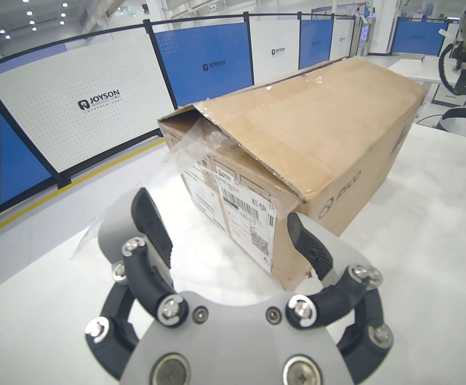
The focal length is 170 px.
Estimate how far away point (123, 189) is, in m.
1.537
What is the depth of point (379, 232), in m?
0.249
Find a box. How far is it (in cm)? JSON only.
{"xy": [311, 142], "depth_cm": 11.5}
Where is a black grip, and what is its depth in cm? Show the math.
Location: (306, 244)
Edges: (287, 218), (328, 271)
Size in pixels = √((328 − 287)² + (271 − 218)²) = 67 px
Physical size ≈ 3.6 cm
Distance = focal length × physical size / size in pixels = 170 × 3.6 / 67 = 9.1 cm
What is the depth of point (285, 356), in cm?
5.2
